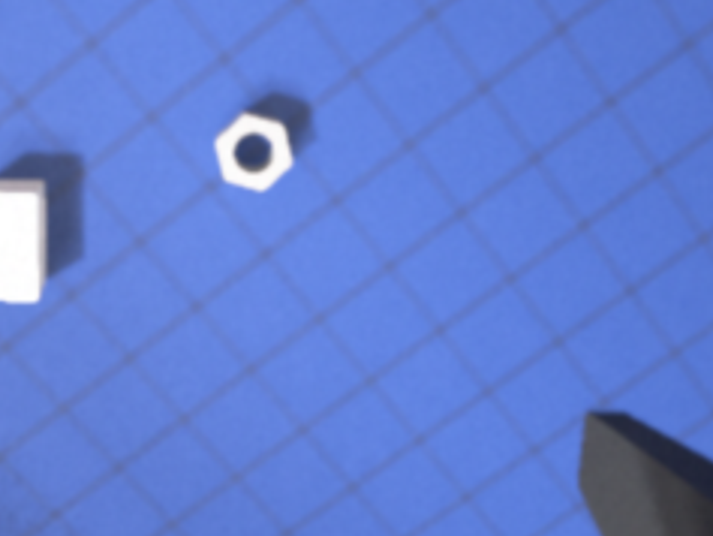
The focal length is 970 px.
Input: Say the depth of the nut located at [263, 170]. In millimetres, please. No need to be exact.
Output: ~369 millimetres
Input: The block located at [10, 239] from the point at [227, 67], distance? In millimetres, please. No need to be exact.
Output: ~105 millimetres
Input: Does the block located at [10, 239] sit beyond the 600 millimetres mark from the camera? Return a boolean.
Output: false
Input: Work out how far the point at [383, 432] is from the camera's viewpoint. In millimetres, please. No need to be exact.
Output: ~425 millimetres
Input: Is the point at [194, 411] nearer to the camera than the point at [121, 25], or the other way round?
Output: the point at [121, 25]
